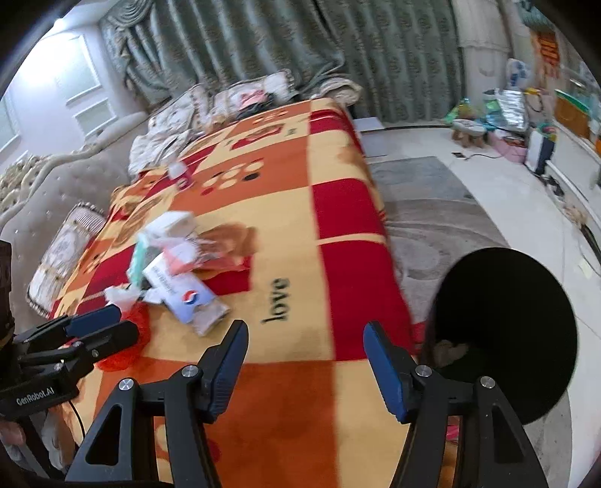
- please estimate depth for pixel (223, 286)
- 0.261 m
- I wonder if pixel (230, 166) is further away from the camera than pixel (271, 283).
- yes
- From where this photo was taken, how far away is pixel (403, 275)?
- 0.751 m
- Report the depth value at pixel (339, 71).
- 1.251 m
- What distance separates pixel (195, 127) from the camera?
- 1.426 m
- What's the distance between pixel (271, 283) and pixel (195, 127)?
- 1.802 m
- what is distance of pixel (364, 181) to the camera
- 0.334 m
- How far apart are pixel (223, 286) and pixel (364, 181) in real space, point to point?
- 0.255 m
